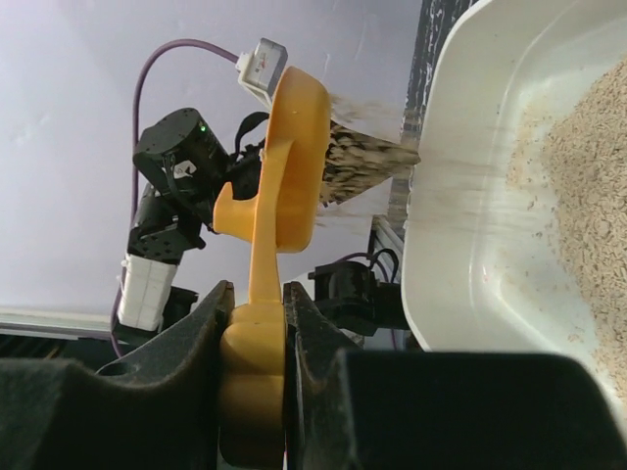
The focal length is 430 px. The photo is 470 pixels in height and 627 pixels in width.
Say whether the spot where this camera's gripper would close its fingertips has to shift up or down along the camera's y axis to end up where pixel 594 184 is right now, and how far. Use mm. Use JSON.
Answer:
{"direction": "up", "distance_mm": 52}

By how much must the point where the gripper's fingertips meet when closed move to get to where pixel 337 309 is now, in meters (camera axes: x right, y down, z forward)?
(0.048, 0.073, 0.377)

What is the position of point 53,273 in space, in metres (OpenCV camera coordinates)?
(-0.542, 0.081, 0.841)

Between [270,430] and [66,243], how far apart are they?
0.885 meters

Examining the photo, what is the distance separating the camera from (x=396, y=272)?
2.132ft

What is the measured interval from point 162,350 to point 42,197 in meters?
0.883

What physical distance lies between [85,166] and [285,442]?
0.841 metres

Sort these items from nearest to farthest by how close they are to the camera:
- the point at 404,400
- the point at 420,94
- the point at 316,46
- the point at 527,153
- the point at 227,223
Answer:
the point at 404,400
the point at 227,223
the point at 527,153
the point at 420,94
the point at 316,46

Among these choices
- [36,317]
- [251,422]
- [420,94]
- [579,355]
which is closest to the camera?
[251,422]

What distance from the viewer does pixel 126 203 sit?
0.816m

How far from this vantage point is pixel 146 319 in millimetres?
521

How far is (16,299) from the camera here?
0.850 metres

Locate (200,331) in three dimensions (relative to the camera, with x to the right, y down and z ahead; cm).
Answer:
(-2.5, 2.2, 9.3)

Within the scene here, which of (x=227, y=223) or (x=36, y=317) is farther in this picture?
(x=36, y=317)

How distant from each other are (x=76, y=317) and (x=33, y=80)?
1.553 ft

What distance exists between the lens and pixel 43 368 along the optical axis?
0.036 metres

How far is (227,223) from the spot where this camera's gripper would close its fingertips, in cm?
5.2

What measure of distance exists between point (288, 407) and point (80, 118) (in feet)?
2.757

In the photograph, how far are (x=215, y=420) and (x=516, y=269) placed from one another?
0.344 meters

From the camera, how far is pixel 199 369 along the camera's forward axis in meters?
0.084

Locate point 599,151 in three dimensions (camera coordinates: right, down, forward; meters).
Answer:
(0.185, -0.055, 0.290)

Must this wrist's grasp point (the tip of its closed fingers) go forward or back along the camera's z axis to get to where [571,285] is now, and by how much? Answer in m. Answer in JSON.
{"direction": "forward", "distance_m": 0.163}

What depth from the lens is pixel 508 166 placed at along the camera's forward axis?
16.06 inches

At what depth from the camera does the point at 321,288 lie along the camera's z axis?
1.800 ft

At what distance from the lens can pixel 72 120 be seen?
2.517ft

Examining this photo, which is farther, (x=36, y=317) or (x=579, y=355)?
(x=36, y=317)
